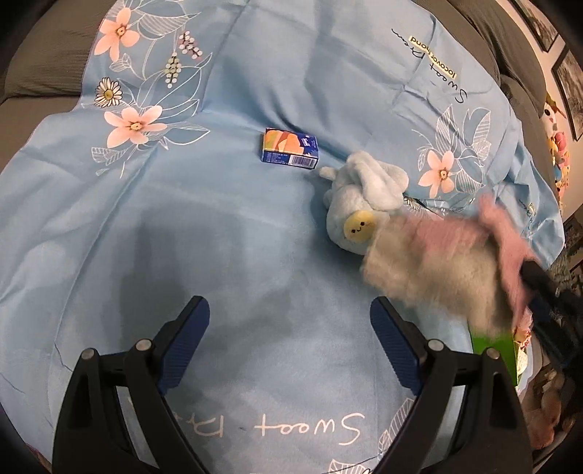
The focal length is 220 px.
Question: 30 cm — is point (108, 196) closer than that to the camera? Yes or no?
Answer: yes

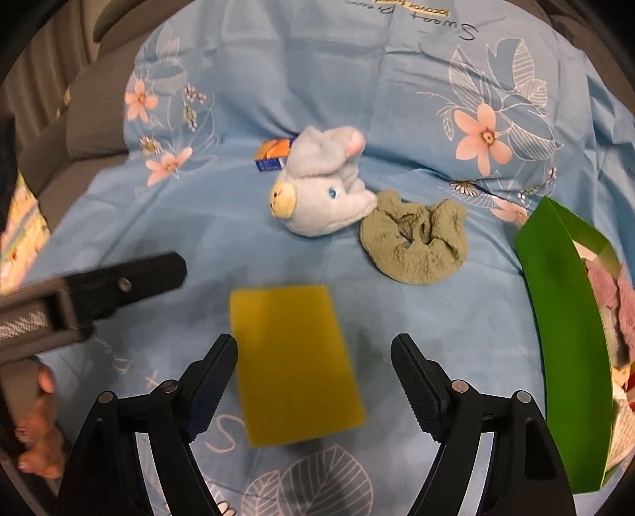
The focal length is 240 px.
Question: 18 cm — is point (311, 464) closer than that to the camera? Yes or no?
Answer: yes

